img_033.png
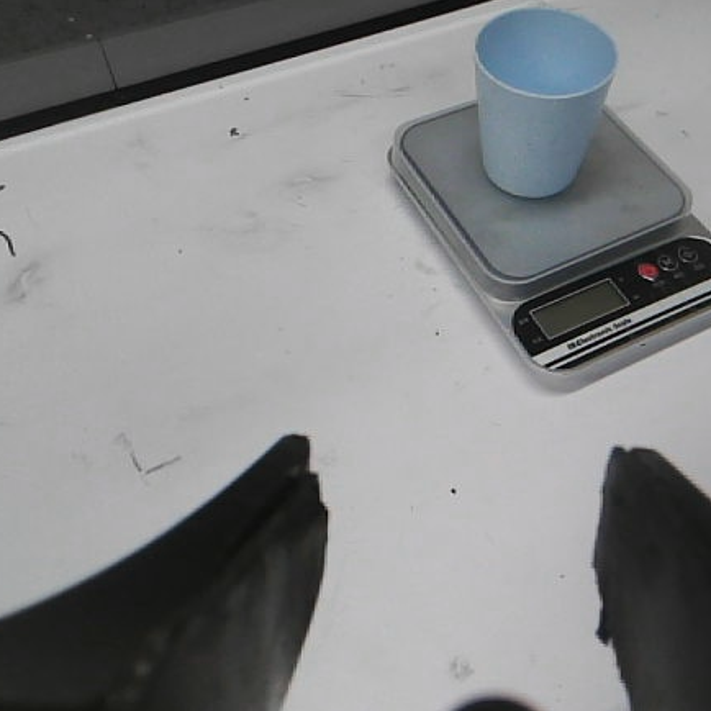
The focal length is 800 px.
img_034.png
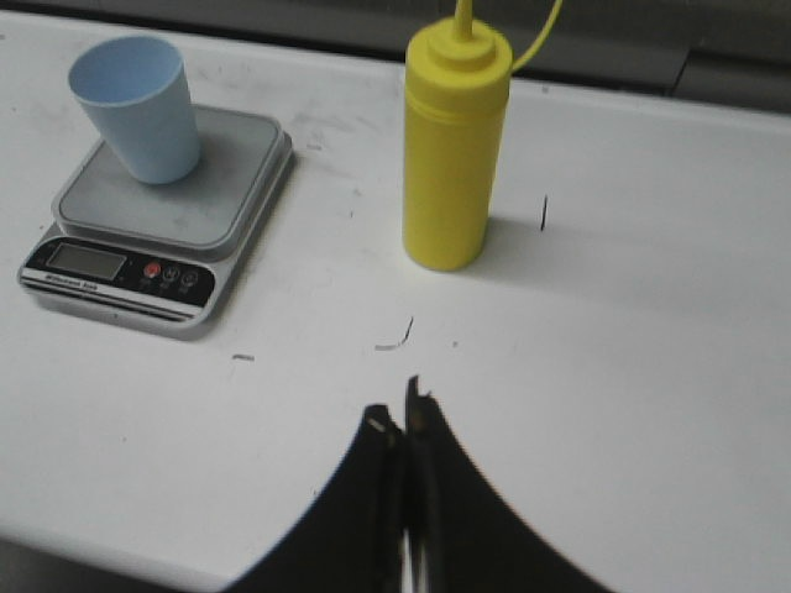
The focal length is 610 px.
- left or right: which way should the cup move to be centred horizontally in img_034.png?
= right
